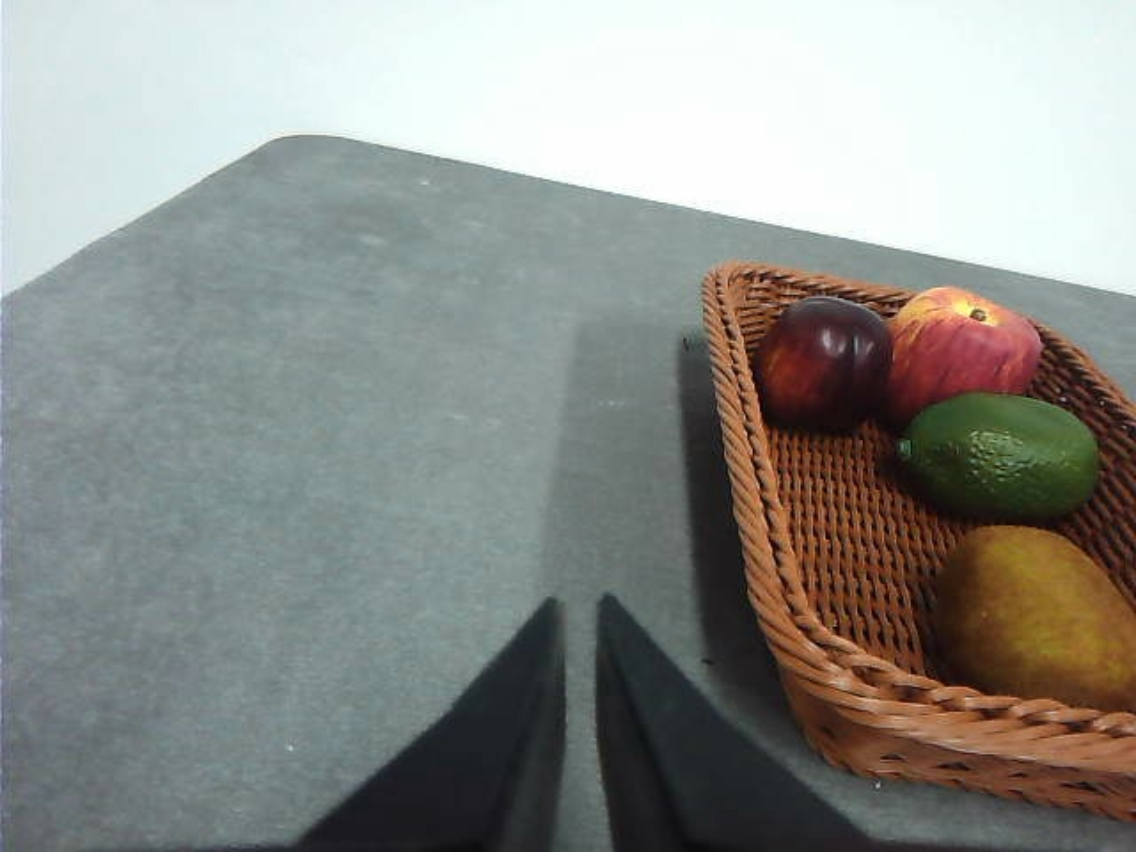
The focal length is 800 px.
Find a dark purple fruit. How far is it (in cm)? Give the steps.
Pixel: (824, 361)
Opposite edges: (813, 431), (831, 297)
Size in pixels = sqrt((831 - 813)^2 + (431 - 297)^2) = 135 px
Actual size: about 6.3 cm
Depth = focal length * actual size / size in pixels = 800 * 6.3 / 135 = 37.3 cm
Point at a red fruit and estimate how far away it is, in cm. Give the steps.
Pixel: (957, 347)
Opposite edges: (892, 362), (1033, 326)
Size in pixels = sqrt((1033 - 892)^2 + (362 - 326)^2) = 146 px
Actual size: about 6.5 cm
Depth = focal length * actual size / size in pixels = 800 * 6.5 / 146 = 35.6 cm
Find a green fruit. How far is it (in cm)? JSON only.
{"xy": [998, 453], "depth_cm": 32.9}
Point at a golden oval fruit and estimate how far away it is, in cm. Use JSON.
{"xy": [1039, 618], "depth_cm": 24.6}
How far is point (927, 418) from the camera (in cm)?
35.1
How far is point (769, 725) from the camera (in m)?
0.255
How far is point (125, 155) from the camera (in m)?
0.697
